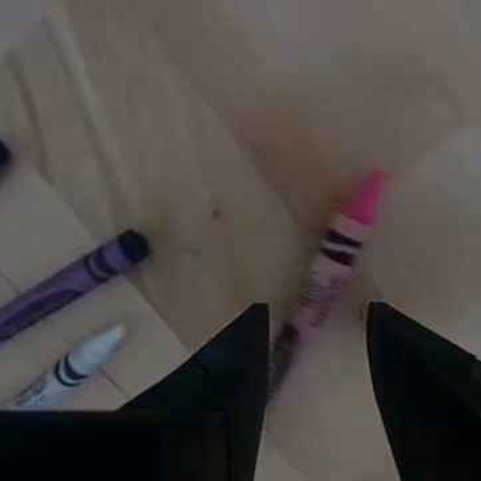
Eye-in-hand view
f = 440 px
claw alignment to the pink crayon @ <333, 257>: Right: 0.003 meters, up: 0.014 meters
fingertip plane to the pink crayon @ <333, 257>: 0.005 meters
